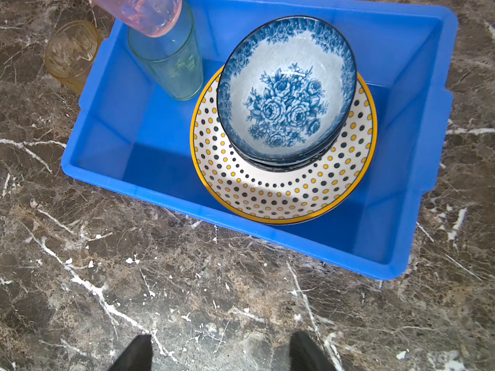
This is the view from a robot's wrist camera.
fingertip-to-binned green tumbler at [171, 69] displacement (cm) = left by 5.7, up by 9.6, forward by 27.1
